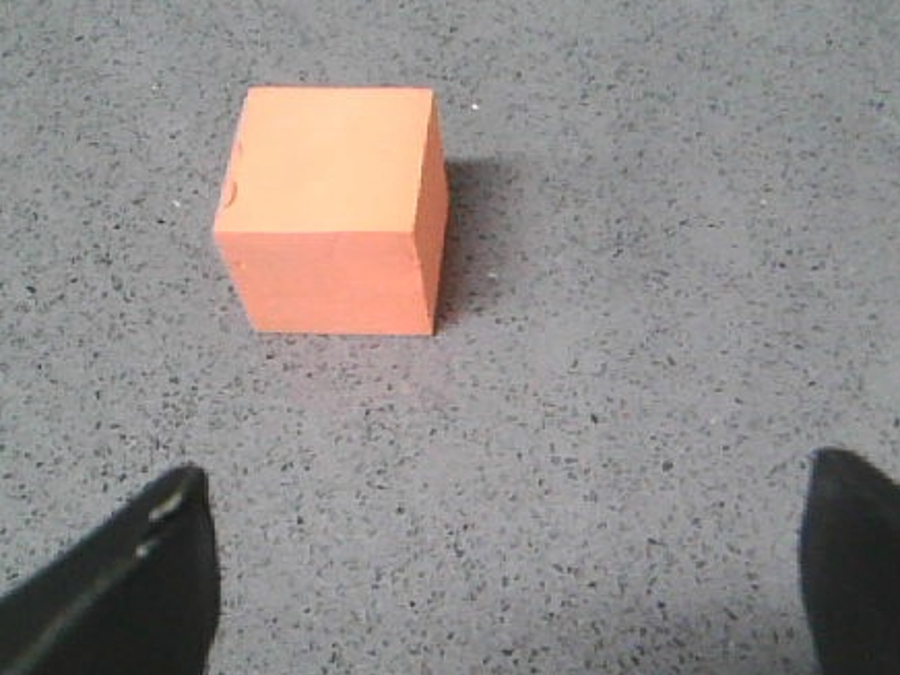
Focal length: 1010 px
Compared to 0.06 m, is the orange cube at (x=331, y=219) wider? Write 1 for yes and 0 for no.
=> 1
